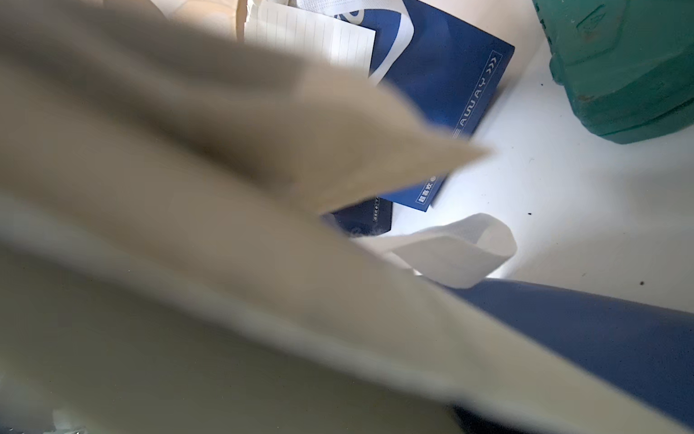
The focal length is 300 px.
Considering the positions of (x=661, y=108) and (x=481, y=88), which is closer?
(x=661, y=108)

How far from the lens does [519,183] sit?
10.88 inches

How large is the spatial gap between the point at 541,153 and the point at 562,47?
83mm

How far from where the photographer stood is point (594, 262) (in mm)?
207

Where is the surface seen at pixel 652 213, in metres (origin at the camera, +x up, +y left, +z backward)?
(0.002, -0.190, -0.184)

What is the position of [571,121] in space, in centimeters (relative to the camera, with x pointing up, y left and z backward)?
(7.4, -18.6, -24.4)

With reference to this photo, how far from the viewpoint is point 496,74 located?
31.2 centimetres

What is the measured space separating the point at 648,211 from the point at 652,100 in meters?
0.064

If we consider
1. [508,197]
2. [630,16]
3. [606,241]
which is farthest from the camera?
[508,197]

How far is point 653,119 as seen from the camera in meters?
0.188

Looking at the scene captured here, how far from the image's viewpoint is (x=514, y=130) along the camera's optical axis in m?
0.297

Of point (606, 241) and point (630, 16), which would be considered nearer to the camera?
point (630, 16)

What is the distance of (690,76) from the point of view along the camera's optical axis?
16.4 centimetres

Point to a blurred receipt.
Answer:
(195, 148)

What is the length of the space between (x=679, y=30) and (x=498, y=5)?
266 millimetres

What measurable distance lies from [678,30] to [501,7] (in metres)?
0.257

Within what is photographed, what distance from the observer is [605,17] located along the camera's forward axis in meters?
0.184

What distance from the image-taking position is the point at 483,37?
0.963 ft
